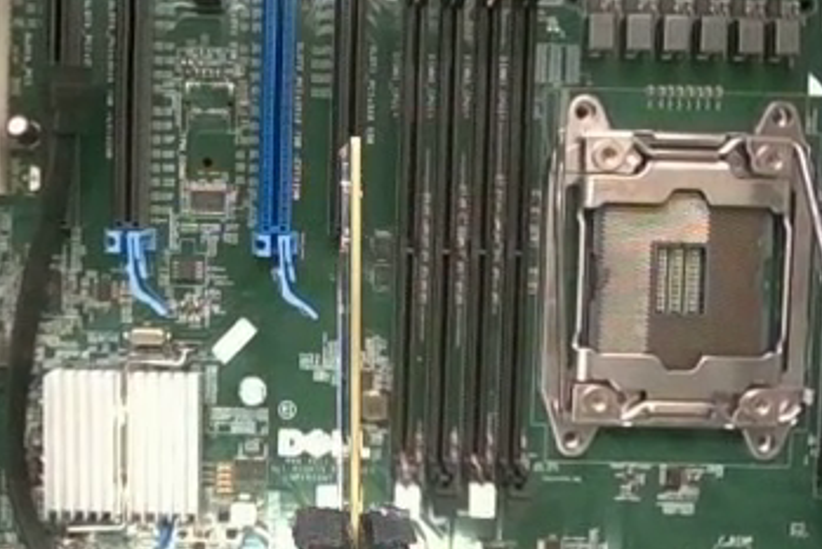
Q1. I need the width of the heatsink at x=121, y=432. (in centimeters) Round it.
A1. 4

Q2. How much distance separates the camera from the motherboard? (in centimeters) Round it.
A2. 26

